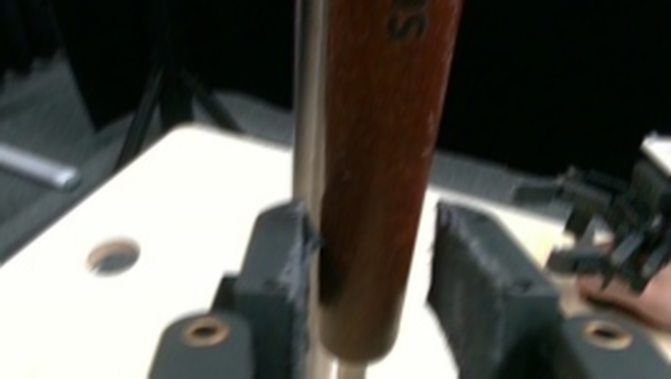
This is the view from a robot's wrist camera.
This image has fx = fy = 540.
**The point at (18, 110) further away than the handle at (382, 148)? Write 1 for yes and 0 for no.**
1

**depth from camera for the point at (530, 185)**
48.6 cm

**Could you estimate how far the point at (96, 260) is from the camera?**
52.3 cm

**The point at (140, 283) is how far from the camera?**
49.7 cm

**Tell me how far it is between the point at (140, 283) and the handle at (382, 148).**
46.5 cm

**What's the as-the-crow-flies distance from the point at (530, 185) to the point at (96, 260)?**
41.6 cm

